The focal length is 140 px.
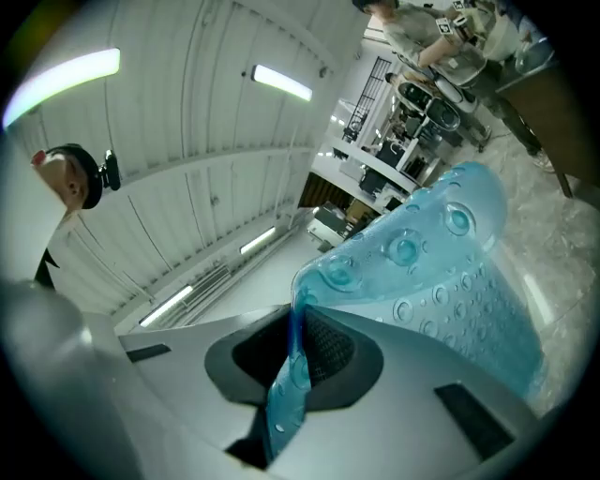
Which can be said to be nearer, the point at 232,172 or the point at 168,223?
the point at 168,223

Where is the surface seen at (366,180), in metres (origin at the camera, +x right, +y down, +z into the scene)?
(1.572, -1.335, 3.059)

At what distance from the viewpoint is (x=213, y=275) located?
2.795 m

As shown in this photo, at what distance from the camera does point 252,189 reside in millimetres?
2594

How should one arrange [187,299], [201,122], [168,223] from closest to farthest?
[201,122]
[168,223]
[187,299]

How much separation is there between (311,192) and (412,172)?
2901 millimetres

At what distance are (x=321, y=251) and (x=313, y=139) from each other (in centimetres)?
373.8

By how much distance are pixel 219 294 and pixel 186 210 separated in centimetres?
230.2

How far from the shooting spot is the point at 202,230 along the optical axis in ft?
6.931

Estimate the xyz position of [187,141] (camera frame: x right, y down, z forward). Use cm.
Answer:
(-123.4, -105.4, 113.7)

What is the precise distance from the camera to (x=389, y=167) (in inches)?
96.64

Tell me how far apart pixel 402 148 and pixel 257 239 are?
146.47 inches

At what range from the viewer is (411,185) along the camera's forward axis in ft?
7.619

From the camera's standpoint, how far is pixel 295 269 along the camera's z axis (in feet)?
14.765

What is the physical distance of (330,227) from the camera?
13.620 ft

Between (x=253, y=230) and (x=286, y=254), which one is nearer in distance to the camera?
(x=253, y=230)

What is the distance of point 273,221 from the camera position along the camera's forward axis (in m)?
3.939
